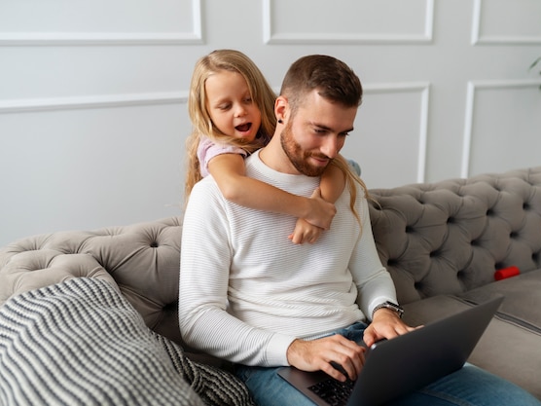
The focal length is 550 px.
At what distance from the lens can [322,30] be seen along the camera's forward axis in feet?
9.14

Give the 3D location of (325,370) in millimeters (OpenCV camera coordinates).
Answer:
(104, 315, 1040)

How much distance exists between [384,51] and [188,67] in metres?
1.13

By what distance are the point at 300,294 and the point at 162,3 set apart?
165 centimetres

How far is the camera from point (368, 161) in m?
3.09

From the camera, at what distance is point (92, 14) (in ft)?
7.42

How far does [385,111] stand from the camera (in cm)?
307

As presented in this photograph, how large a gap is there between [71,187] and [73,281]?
1.41m

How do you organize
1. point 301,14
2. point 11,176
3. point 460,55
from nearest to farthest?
point 11,176
point 301,14
point 460,55

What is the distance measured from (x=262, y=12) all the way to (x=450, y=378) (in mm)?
1967

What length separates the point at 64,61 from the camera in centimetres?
225

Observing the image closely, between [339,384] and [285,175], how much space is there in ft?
1.52

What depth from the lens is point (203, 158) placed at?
1.37m

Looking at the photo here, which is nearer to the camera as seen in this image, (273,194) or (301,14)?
(273,194)

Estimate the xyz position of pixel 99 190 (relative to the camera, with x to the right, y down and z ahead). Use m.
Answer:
(-0.75, -0.06, 2.44)

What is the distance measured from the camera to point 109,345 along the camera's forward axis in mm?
858

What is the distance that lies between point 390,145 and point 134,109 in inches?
57.6

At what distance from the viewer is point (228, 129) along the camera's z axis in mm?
1401

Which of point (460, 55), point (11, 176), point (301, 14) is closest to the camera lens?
point (11, 176)

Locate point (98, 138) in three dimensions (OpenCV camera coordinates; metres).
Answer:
(-0.74, -0.28, 2.39)

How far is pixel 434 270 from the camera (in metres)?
1.79

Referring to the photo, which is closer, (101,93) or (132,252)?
(132,252)

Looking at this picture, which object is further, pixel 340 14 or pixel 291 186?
pixel 340 14
